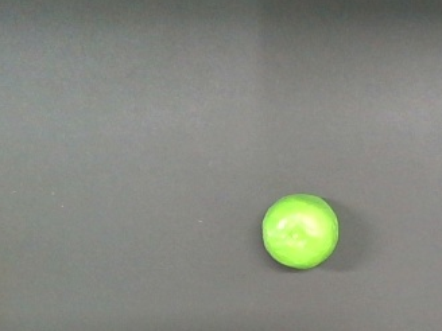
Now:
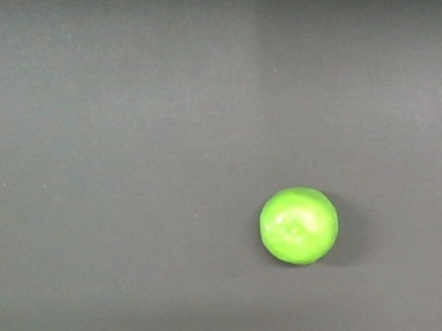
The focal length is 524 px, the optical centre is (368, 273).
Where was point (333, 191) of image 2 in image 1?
[334, 198]
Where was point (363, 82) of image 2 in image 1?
[363, 92]
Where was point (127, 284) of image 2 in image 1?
[132, 289]
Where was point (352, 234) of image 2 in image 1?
[352, 240]
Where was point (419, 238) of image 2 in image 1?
[418, 244]
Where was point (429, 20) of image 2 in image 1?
[426, 33]
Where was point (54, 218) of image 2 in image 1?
[62, 224]
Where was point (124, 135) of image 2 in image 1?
[131, 143]
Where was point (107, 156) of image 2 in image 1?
[114, 164]
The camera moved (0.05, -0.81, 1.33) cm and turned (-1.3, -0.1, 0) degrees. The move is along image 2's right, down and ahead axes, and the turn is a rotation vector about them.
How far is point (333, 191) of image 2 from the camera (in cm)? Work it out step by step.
Match in image 1: (334, 198)
Lens distortion: small
With the camera's turn undone = (334, 198) rotated by (1.3, 0.1, 0) degrees = (335, 186)
Disparity in y = 186 − 191 = -5 px, too small to triangulate
Depth by eye ≈ 55.6 cm
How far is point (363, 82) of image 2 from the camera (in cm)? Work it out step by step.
Match in image 1: (363, 92)
Lens distortion: small
With the camera's turn undone = (363, 92) rotated by (1.3, 0.1, 0) degrees = (364, 79)
Disparity in y = 79 − 82 = -3 px, too small to triangulate
Depth by eye ≈ 53.2 cm
